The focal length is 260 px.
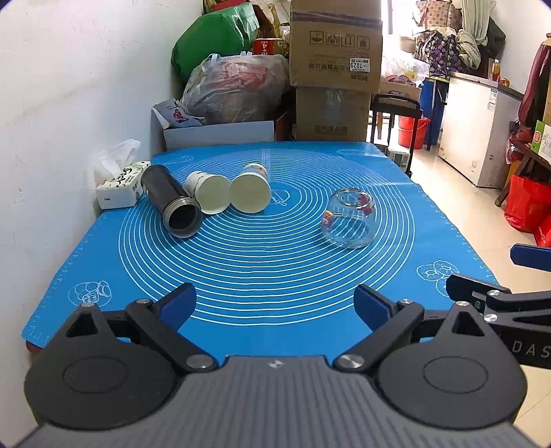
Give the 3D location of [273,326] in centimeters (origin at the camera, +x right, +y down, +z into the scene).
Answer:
(-0.3, 10.8, 25.9)

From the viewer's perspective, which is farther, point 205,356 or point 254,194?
point 254,194

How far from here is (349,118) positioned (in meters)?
0.778

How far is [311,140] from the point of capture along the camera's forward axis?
837mm

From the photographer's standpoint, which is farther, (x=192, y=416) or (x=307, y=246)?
(x=307, y=246)

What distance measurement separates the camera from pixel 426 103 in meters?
2.008

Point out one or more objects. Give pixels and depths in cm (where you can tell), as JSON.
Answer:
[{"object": "clear glass cup", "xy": [348, 219]}, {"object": "black flask", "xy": [172, 203], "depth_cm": 35.6}, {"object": "tissue pack", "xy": [119, 186], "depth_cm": 44.7}, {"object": "blue mat", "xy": [269, 276], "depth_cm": 32.0}]

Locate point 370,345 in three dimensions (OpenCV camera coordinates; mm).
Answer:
(27, 35, 66)

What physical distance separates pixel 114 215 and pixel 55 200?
137 millimetres

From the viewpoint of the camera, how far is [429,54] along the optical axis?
1.612m

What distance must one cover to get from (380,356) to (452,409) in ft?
0.092

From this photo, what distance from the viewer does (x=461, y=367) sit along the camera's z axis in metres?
0.046

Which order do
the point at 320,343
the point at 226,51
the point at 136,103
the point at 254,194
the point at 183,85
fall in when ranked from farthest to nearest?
the point at 183,85 → the point at 226,51 → the point at 136,103 → the point at 254,194 → the point at 320,343

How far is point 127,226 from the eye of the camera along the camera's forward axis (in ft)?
1.375

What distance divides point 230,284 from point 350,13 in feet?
2.401

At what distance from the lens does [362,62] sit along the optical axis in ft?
1.958

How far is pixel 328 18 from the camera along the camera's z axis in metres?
0.530

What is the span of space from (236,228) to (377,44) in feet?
2.106
